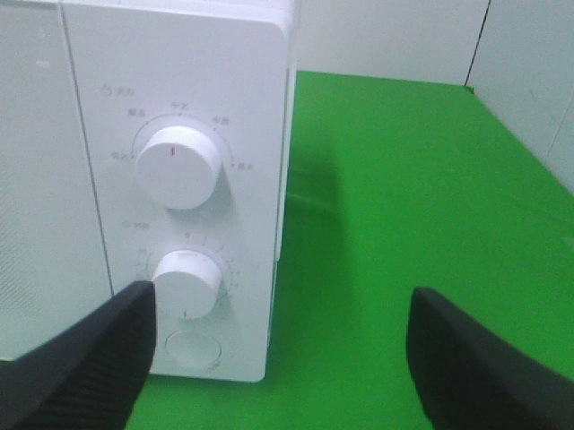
To push the white box-shaped microwave oven @ (146, 107) off the farther of the photo's left and right edges, which side of it do I poke, left or right?
Left
Would rotating the camera to the right push the round white button @ (178, 165) further from the centre of view?
Yes
